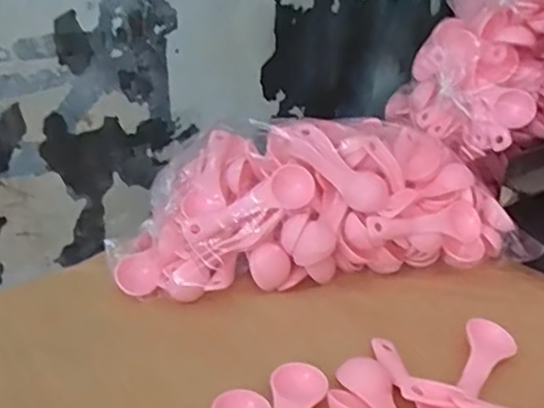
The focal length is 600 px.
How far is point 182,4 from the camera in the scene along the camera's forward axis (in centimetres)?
105.5

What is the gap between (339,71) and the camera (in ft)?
4.372

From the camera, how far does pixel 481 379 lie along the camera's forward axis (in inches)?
15.68

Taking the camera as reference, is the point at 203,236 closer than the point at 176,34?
Yes

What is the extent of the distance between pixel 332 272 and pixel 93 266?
20.2cm

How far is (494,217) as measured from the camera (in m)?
0.529

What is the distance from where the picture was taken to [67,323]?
438 millimetres

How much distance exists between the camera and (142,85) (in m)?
1.036

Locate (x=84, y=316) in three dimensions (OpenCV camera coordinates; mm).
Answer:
(-142, 85, 448)

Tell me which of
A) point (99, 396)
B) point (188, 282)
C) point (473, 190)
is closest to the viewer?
point (99, 396)

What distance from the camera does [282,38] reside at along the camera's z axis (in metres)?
1.202

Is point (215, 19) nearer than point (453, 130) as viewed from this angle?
No

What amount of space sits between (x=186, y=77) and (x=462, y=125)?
2.030 feet

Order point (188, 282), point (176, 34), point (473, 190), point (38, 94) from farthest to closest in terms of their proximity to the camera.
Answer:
point (176, 34) > point (38, 94) > point (473, 190) > point (188, 282)

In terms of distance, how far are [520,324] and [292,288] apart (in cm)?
18.1

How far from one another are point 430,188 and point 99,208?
69.9 centimetres

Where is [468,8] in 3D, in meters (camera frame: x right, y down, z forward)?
(0.195, -0.194, 0.608)

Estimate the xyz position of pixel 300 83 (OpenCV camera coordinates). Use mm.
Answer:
(59, -253, 1265)

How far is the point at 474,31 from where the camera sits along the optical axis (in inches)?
22.63

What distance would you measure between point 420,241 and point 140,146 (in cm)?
67.5

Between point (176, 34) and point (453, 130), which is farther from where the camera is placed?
point (176, 34)

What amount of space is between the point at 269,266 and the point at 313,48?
86.8 cm

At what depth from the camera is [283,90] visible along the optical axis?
49.02 inches
